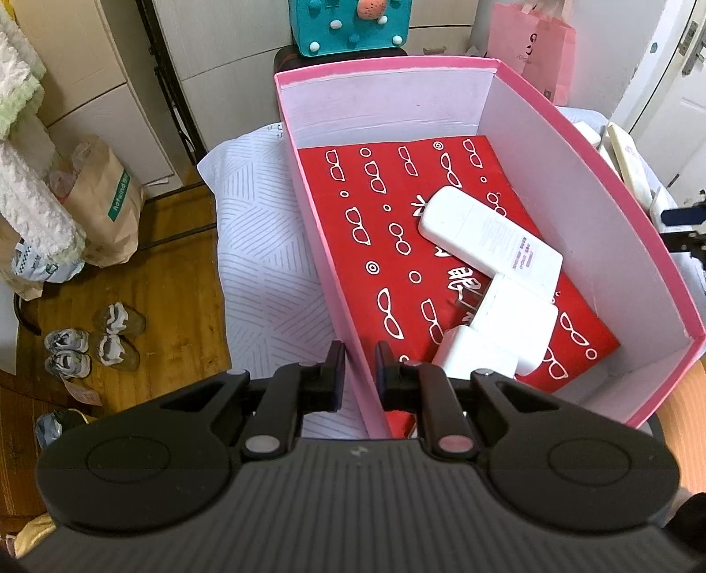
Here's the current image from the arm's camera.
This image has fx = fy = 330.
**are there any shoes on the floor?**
yes, on the left side

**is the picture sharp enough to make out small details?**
yes, it's mostly in focus and evenly lit, so small details are easy to see.

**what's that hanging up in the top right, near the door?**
it looks like a pink bag with handles.

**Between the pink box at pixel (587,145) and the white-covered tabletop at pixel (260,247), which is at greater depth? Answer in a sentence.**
Comparing the white-covered tabletop at pixel (260,247) and the pink box at pixel (587,145), the more distant object is the white-covered tabletop.

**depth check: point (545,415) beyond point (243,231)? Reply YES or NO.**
NO

